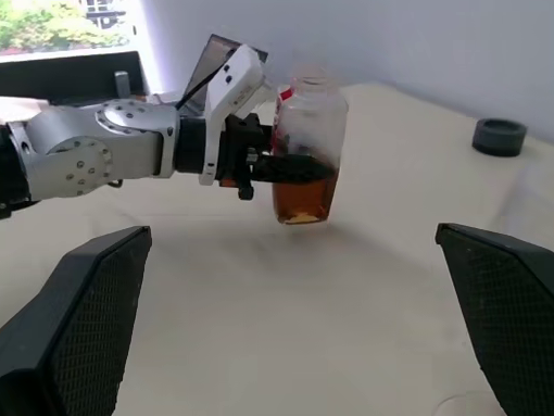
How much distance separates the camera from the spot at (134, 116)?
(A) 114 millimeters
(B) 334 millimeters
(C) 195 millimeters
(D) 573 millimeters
B
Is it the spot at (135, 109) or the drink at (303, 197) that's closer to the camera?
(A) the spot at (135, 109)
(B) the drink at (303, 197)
A
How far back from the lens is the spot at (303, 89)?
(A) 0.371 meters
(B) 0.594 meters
A
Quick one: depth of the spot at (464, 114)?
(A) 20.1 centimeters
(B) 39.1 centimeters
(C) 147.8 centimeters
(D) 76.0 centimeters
D
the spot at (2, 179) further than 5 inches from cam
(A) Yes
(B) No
A
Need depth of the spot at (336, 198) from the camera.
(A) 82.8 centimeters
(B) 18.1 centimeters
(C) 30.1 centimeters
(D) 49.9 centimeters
D
